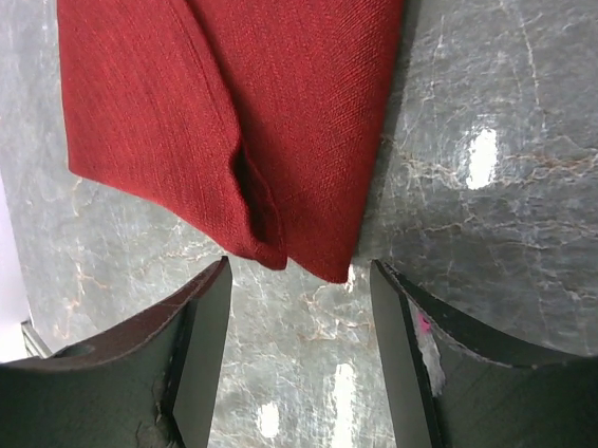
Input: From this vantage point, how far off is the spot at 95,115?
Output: 238 millimetres
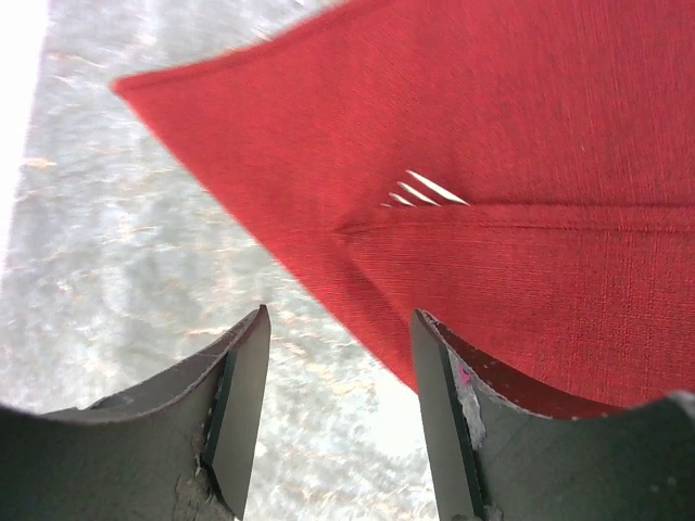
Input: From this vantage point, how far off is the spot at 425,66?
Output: 207 millimetres
